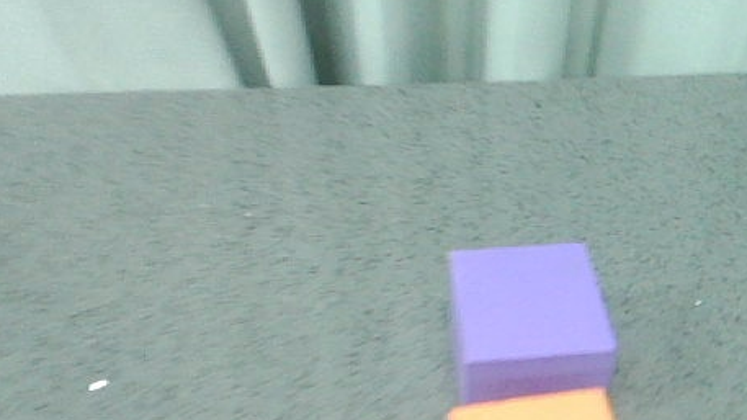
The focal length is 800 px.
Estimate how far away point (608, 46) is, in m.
0.559
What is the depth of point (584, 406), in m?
0.295
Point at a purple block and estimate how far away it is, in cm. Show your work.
Position in the image: (530, 317)
Opposite edges: (455, 327), (606, 316)
Size in pixels = √((606 − 455)² + (327 − 316)²) = 151 px
Real size ≈ 6.1 cm
Distance = focal length × real size / size in pixels = 800 × 6.1 / 151 = 32.3 cm
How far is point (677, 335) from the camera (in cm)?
39.4
